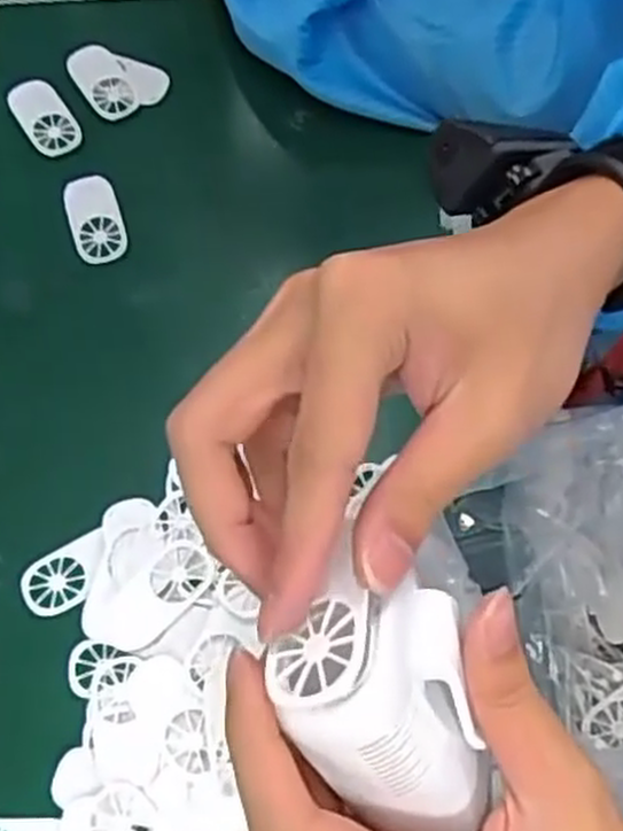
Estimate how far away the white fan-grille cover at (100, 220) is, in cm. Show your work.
Opposite edges: (83, 177), (108, 263)
Real size ≈ 5.2 cm
Apparent size = √((108 − 83)² + (263 − 177)²) = 90 px
Focal length ≈ 890 px
Distance from the camera = focal length × real size ÷ apparent size = 890 × 5.2 ÷ 90 = 51.4 cm
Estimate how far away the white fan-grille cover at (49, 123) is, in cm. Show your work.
Opposite edges: (21, 82), (68, 153)
Real size ≈ 5.2 cm
Apparent size = √((68 − 21)² + (153 − 82)²) = 85 px
Distance from the camera = focal length × real size ÷ apparent size = 890 × 5.2 ÷ 85 = 54.4 cm
